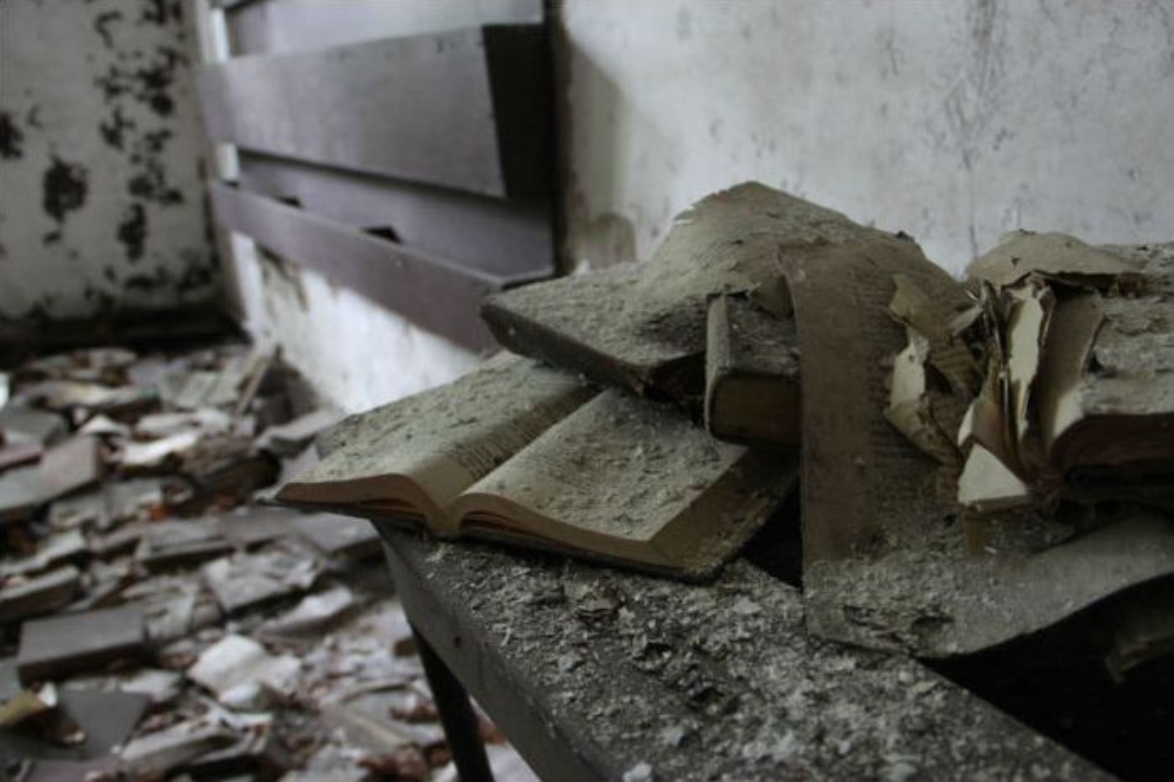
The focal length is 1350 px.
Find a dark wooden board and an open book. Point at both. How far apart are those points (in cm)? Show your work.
Dark wooden board: at (399, 106), depth ~ 189.1 cm
Open book: at (550, 471), depth ~ 79.6 cm
Difference across the image ~ 50.5 cm
Depth difference = 189.1 - 79.6 = 109.5 cm
Distance = sqrt(difference across the image**2 + depth difference**2) = sqrt(50.5**2 + 109.5**2) = 120.6 cm
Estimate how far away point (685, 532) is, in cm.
74.8
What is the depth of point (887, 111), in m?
1.119
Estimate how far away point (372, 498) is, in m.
0.816
